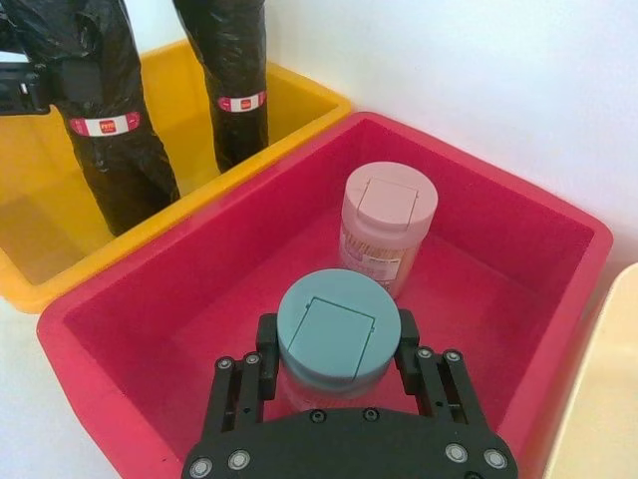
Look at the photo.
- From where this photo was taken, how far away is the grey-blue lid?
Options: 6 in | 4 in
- 6 in
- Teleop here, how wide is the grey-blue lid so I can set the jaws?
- 2 in.
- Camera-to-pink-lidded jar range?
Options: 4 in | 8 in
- 8 in
